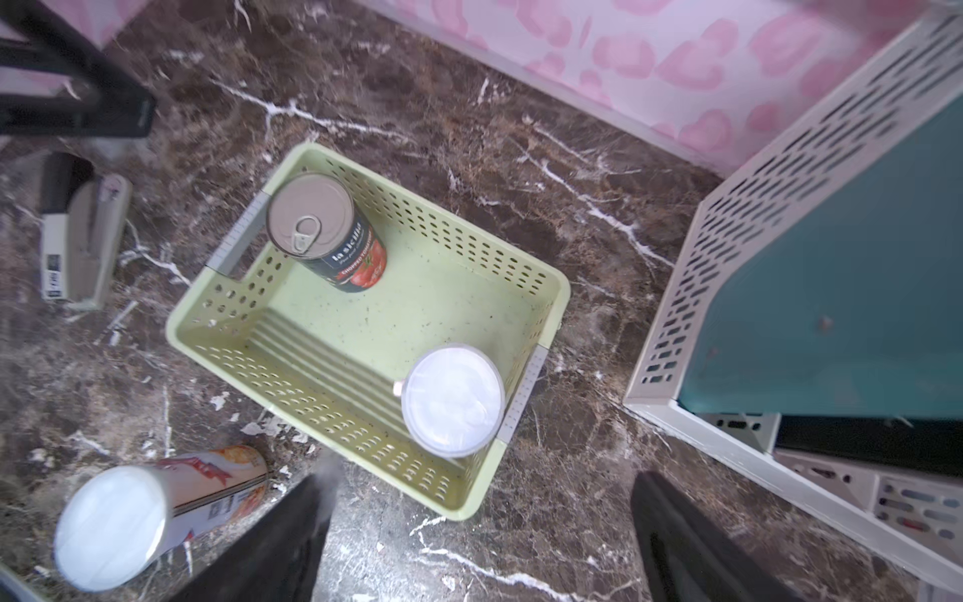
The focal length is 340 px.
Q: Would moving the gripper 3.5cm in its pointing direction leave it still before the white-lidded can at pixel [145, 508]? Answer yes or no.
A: yes
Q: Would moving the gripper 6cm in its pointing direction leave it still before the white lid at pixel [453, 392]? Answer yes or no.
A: yes
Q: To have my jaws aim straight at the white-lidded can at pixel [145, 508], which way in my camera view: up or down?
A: down
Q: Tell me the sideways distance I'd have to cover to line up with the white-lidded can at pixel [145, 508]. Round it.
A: 22cm left
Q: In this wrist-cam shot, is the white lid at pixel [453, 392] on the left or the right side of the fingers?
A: left
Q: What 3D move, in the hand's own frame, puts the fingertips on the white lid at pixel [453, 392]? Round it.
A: 2cm left, 6cm down, 11cm forward
